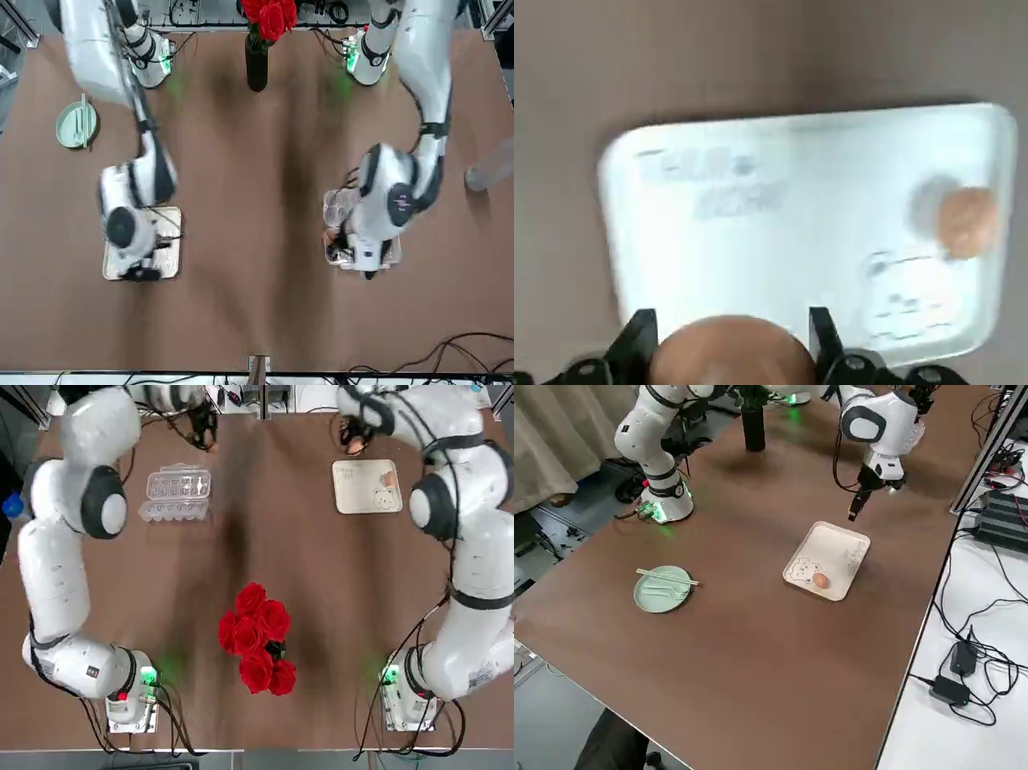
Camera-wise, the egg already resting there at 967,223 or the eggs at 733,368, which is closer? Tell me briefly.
It's the eggs.
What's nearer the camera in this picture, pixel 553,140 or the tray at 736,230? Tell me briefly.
Looks like pixel 553,140.
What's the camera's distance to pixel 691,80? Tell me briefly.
It's 259 millimetres away.
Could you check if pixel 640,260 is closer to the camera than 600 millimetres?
yep
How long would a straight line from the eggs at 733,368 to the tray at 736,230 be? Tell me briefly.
I get 170 millimetres.
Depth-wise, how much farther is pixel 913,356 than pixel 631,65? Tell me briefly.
About 113 millimetres further away.
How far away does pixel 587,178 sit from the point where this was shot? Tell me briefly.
262 millimetres from the camera.
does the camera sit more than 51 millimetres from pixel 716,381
yep
